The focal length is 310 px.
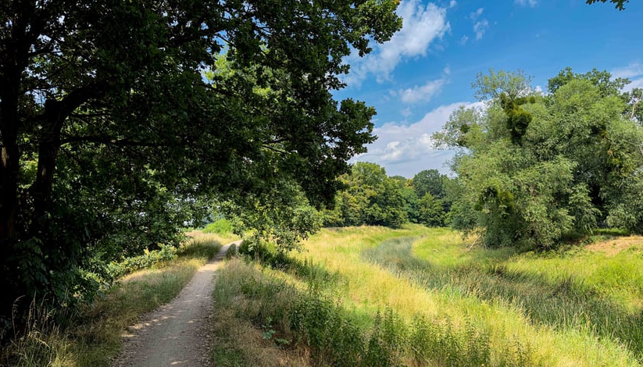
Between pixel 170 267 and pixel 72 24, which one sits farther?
pixel 170 267

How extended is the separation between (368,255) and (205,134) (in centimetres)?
2255

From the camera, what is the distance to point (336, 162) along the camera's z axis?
20.8 feet

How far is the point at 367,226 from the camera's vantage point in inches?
2279

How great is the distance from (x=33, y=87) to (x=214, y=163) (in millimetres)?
4143

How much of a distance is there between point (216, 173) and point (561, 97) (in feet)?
88.7

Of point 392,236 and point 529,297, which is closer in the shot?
point 529,297

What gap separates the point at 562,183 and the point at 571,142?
3659 millimetres

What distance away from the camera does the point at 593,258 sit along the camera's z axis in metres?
18.9

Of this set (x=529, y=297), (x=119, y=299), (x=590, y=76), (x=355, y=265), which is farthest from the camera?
(x=590, y=76)

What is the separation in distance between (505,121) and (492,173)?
579 centimetres

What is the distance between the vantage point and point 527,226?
68.6ft

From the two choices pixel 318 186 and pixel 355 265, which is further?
pixel 355 265

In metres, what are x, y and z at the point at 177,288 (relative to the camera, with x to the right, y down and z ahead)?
(-5.07, 3.69, 10.85)

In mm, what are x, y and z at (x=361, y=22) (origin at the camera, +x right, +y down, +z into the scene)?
(901, -3670, 7036)

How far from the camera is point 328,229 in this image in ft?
164

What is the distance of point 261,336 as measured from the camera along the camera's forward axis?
6.57 meters

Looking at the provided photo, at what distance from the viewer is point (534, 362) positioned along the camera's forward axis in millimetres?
6603

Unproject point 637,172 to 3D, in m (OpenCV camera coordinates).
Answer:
(20.64, -0.70, 20.33)

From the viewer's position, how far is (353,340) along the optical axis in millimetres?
6267

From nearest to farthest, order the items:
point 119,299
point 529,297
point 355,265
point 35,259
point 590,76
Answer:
point 35,259, point 119,299, point 529,297, point 355,265, point 590,76

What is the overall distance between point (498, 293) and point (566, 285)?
460 cm

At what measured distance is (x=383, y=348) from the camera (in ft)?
20.1
